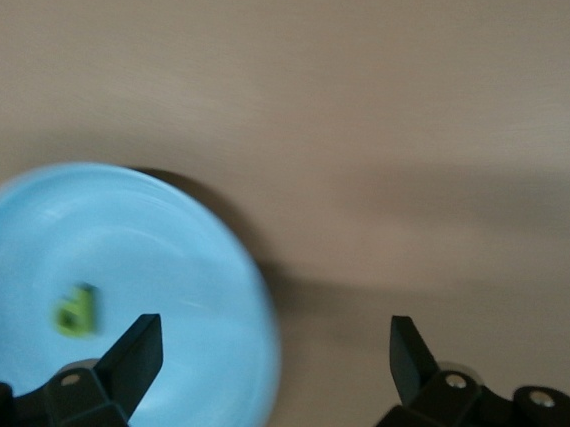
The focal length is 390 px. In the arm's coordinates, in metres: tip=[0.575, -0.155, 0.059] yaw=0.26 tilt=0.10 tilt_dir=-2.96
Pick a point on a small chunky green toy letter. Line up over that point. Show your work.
Small chunky green toy letter: at (75, 311)
Where the gripper would land: (294, 288)
Offset right in the picture: about -0.132 m
Offset up in the picture: about -0.014 m
Picture right, in the arm's axes = (cos(yaw), sin(yaw)) = (cos(0.26), sin(0.26)) = (0.966, 0.257)
Picture up, in the arm's axes = (-sin(yaw), cos(yaw)) = (-0.257, 0.966)
Move = offset right * picture right + offset up * picture up = -0.132 * (0.966, 0.257) + (-0.014) * (-0.257, 0.966) = (-0.124, -0.047) m
New position = tip + move = (0.575, -0.155) + (-0.124, -0.047) = (0.451, -0.202) m
Length of the move = sqrt((-0.124)^2 + (-0.047)^2) = 0.133 m
Lined up already (within 0.02 m)? 0.133 >= 0.02, so no
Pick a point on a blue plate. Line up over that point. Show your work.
Blue plate: at (107, 227)
Where the gripper would land: (294, 288)
Offset right in the picture: about -0.111 m
Offset up in the picture: about 0.037 m
Picture right, in the arm's axes = (cos(yaw), sin(yaw)) = (cos(0.26), sin(0.26)) = (0.966, 0.257)
Picture up, in the arm's axes = (-sin(yaw), cos(yaw)) = (-0.257, 0.966)
Move = offset right * picture right + offset up * picture up = -0.111 * (0.966, 0.257) + 0.037 * (-0.257, 0.966) = (-0.117, 0.007) m
New position = tip + move = (0.575, -0.155) + (-0.117, 0.007) = (0.458, -0.148) m
Length of the move = sqrt((-0.117)^2 + 0.007^2) = 0.117 m
Lined up already (within 0.02 m)? 0.117 >= 0.02, so no
